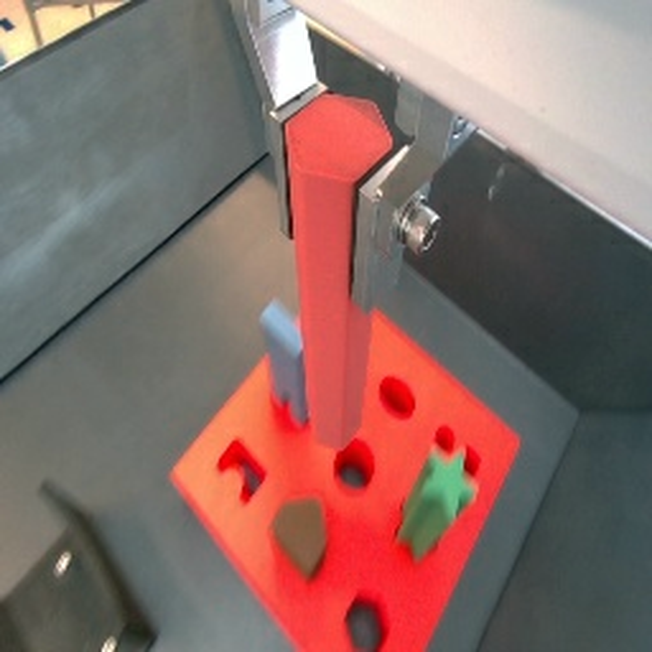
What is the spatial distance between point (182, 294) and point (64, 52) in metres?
0.251

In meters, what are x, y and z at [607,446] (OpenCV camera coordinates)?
(0.282, 0.089, 0.385)

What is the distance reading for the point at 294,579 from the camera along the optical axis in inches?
12.59

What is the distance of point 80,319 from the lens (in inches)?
19.01

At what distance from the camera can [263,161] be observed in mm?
605

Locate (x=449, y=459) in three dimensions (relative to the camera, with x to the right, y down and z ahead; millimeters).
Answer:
(85, 66, 258)

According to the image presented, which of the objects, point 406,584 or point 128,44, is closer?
point 406,584

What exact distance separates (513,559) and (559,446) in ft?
0.362

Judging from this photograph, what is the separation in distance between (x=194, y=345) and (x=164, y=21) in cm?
32.8

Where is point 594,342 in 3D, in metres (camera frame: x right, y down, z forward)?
(0.273, 0.012, 0.389)

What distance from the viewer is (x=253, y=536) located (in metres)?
0.333

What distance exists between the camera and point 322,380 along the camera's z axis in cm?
18.7

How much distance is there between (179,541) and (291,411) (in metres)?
0.145

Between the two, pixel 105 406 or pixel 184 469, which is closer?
pixel 184 469

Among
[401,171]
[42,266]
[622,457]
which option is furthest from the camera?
[42,266]

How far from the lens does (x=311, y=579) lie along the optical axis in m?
0.317

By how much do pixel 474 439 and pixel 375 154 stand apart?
0.310 metres

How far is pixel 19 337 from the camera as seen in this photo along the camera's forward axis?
45.1 cm

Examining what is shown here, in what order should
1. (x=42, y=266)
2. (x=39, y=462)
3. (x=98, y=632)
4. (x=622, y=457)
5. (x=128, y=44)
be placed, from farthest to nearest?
(x=128, y=44) → (x=42, y=266) → (x=39, y=462) → (x=622, y=457) → (x=98, y=632)

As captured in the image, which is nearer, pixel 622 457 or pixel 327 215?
pixel 327 215

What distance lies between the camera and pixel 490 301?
0.455m

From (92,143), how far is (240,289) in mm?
224

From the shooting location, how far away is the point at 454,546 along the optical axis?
332 mm
